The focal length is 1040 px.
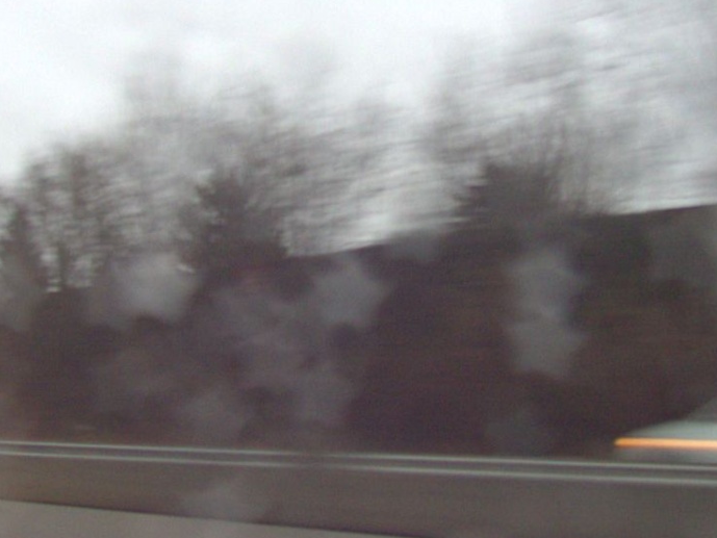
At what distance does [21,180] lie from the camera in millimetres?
35264

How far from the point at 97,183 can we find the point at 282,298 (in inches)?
293

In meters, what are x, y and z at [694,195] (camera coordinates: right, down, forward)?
(6.45, -1.33, 20.93)

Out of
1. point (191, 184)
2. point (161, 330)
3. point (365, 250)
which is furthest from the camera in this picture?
point (161, 330)

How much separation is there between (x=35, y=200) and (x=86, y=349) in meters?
7.11

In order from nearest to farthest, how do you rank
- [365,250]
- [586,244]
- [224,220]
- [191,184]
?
[586,244] → [224,220] → [191,184] → [365,250]

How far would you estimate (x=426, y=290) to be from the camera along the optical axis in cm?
2323

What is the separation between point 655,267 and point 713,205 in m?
1.81

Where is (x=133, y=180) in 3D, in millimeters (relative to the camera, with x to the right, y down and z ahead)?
(-6196, -2324, 28418)

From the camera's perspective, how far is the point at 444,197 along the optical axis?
27.0 m

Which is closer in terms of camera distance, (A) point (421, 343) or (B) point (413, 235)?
(A) point (421, 343)

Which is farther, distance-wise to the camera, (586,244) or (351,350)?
(351,350)

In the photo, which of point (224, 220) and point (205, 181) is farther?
point (205, 181)

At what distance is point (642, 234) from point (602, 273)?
1287 millimetres

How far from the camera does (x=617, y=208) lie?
24.4m

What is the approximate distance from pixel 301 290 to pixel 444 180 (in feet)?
15.0

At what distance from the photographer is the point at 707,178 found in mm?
21599

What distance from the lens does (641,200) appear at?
23.7 m

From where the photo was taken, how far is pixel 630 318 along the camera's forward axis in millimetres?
23676

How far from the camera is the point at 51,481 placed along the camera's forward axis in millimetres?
16814

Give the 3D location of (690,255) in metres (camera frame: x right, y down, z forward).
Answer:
(7.47, -0.24, 24.35)

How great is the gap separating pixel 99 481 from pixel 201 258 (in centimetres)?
1455

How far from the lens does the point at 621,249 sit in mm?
25471
